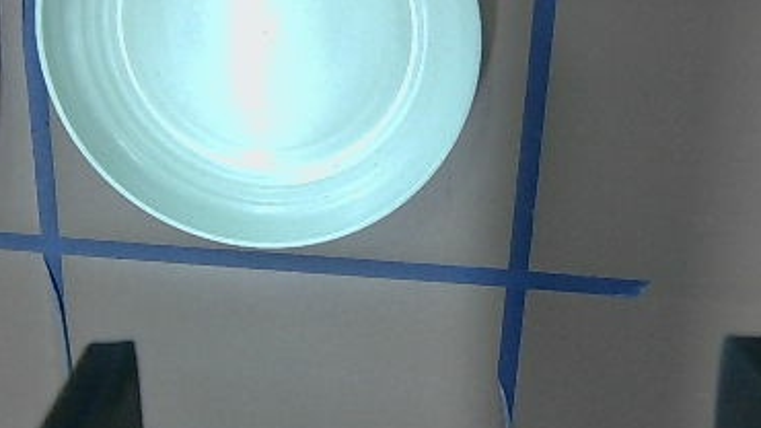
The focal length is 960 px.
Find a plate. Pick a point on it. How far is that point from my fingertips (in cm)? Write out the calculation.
Where the fingertips would meet: pixel (426, 360), depth ~ 15.9 cm
Plate: pixel (262, 31), depth ~ 44.0 cm
Ahead = object depth - fingertip depth = 44.0 - 15.9 = 28.1 cm
Right of the fingertips ~ -5.5 cm
Down from the fingertips ~ -8.2 cm
Distance = sqrt(ahead**2 + right**2 + down**2) = sqrt(28.1**2 + (-5.5)**2 + (-8.2)**2) = 29.8 cm
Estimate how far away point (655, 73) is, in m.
0.436
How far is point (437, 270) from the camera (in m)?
0.479
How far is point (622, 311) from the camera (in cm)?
47.7
